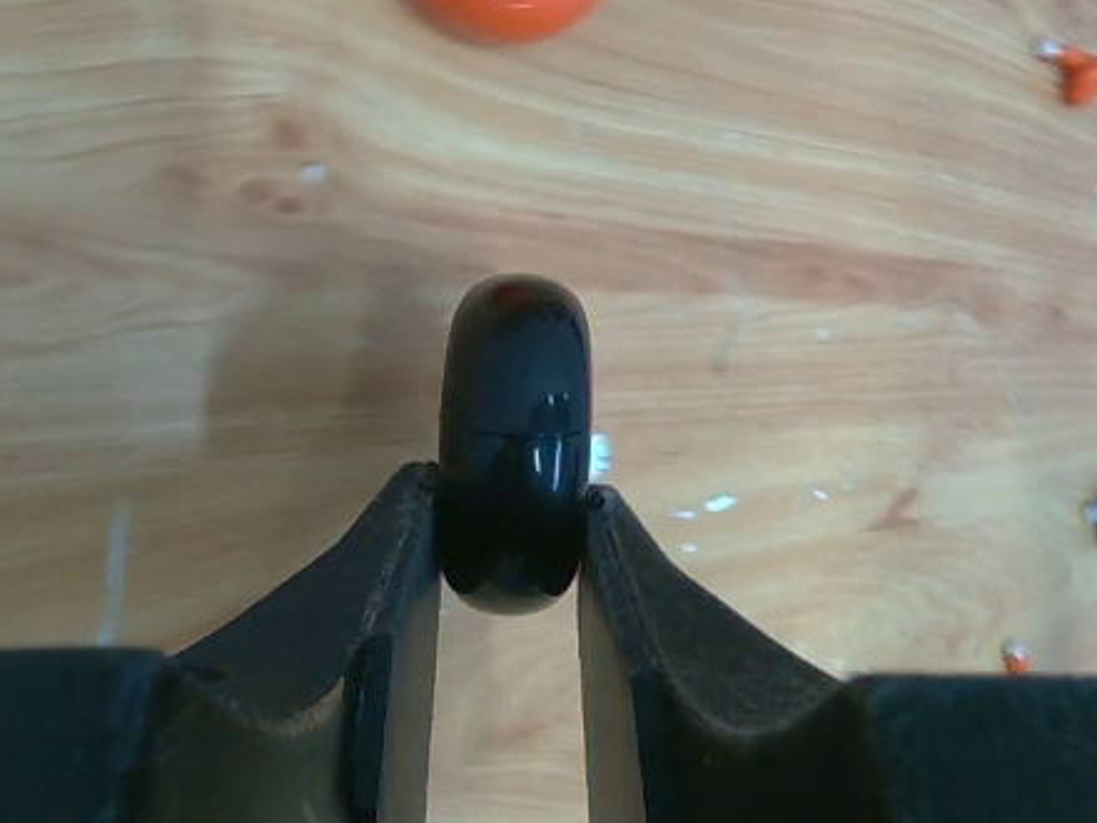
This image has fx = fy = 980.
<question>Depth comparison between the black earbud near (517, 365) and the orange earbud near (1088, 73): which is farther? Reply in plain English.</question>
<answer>For the black earbud near (517, 365) versus the orange earbud near (1088, 73), the deeper object is the orange earbud.</answer>
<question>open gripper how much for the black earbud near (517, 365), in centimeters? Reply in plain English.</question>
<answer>The true width of the black earbud near (517, 365) is 1.9cm.</answer>
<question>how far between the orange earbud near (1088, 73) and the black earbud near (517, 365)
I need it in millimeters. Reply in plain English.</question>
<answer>Going straight from the orange earbud near (1088, 73) to the black earbud near (517, 365) covers 282mm.</answer>
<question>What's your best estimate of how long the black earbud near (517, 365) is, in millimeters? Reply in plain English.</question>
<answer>The actual length of the black earbud near (517, 365) is close to 44mm.</answer>
